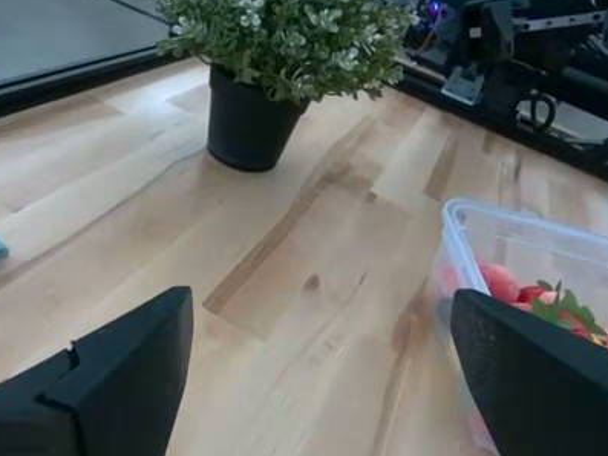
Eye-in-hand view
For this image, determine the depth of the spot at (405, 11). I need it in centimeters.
32.3 centimeters.
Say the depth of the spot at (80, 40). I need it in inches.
85.0 inches from the camera.
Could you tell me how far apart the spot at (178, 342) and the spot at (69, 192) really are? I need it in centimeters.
Roughly 24.2 centimeters in a straight line.
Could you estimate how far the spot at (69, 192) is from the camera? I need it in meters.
I'd say 0.297 meters.
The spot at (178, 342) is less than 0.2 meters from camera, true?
Yes.
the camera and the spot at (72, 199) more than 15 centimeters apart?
Yes.
